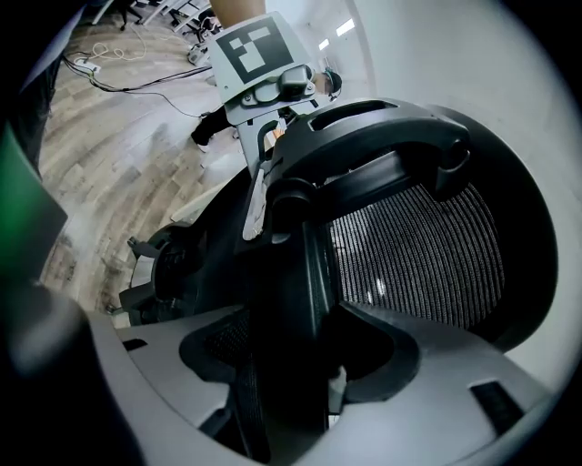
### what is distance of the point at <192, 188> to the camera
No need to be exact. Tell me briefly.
Measured from the camera, the point at <192, 188> is 4ft away.

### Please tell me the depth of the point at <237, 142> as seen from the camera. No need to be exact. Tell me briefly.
The camera sees the point at <237, 142> at a depth of 8ft.

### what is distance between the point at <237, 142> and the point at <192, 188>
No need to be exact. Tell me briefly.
The distance separating the point at <237, 142> and the point at <192, 188> is roughly 6ft.

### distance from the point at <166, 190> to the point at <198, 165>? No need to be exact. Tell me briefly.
The estimated distance from the point at <198, 165> to the point at <166, 190> is 2ft.

